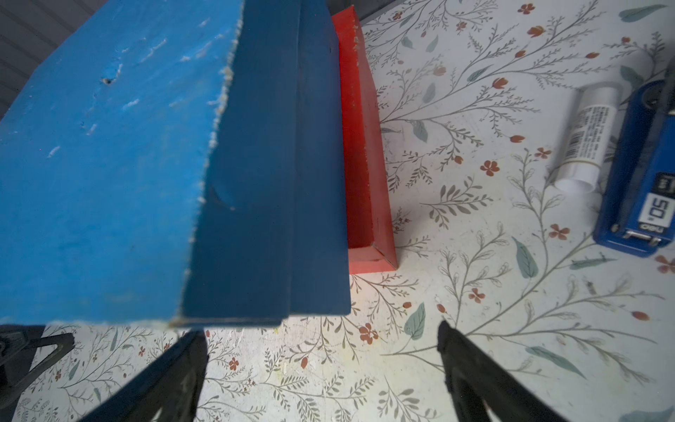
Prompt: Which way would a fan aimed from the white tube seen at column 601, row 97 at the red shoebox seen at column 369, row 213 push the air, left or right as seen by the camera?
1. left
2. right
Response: 1

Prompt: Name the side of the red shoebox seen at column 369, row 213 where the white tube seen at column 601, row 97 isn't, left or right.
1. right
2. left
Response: 2

